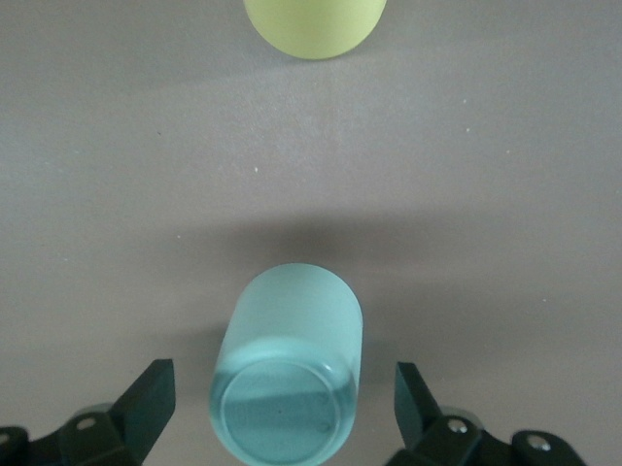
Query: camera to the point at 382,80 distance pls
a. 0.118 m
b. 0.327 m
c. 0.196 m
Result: c.
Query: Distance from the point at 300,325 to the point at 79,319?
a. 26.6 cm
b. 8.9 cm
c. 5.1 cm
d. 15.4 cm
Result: d.
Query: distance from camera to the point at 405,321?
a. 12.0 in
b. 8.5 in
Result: b.
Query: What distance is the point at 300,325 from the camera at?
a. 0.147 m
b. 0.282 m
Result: a.
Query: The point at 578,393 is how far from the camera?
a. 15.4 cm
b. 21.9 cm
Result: b.
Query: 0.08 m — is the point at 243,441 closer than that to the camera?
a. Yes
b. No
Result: b.
